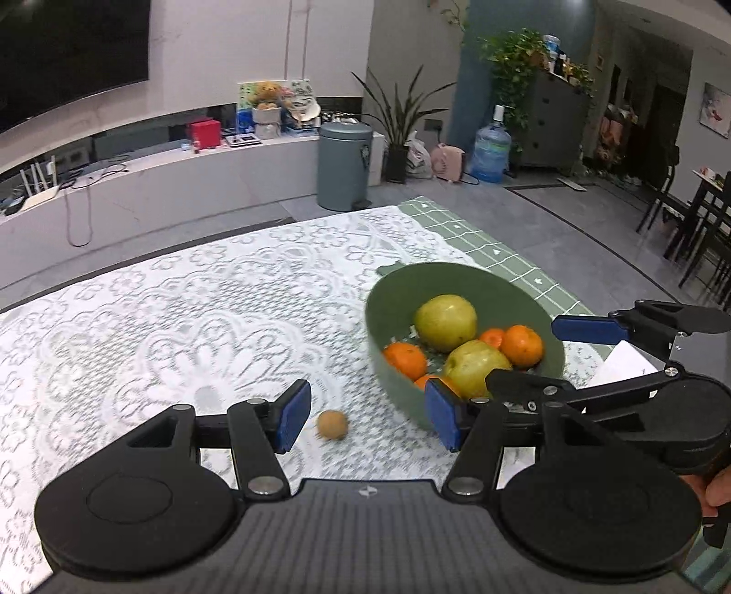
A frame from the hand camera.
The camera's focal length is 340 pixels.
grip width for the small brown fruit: 1.1 inches
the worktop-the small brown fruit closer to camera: The small brown fruit
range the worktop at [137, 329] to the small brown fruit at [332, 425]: 10.9 inches
